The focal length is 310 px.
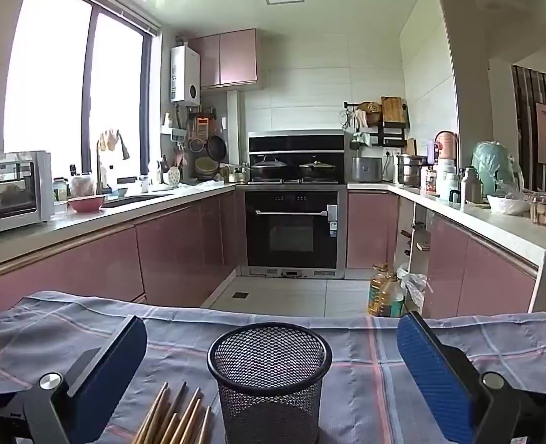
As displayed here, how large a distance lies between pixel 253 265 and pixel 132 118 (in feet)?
5.235

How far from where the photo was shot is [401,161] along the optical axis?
204.4 centimetres

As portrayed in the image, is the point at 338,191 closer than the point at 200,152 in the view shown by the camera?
Yes

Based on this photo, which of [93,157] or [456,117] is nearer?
[456,117]

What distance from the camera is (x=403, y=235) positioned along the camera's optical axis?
78.45 inches

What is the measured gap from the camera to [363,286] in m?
2.340

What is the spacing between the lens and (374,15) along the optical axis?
213.5 cm

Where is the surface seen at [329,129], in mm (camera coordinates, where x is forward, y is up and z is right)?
(2814, 879, 539)

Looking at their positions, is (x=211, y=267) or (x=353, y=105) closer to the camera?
(x=211, y=267)

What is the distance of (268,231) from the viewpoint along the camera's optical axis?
8.319ft

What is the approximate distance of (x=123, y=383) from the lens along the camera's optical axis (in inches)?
3.07

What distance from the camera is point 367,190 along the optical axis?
2.308m

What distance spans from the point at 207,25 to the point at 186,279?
223.3cm

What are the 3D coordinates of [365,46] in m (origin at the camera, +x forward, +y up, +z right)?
(2.597, 1.740, 0.916)

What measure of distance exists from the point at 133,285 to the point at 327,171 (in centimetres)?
187.9

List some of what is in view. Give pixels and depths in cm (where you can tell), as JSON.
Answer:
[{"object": "black mesh holder", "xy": [268, 394]}, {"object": "checked cloth", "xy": [399, 403], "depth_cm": 24.4}]

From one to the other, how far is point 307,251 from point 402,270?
0.856 metres

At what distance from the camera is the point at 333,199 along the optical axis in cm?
238.0
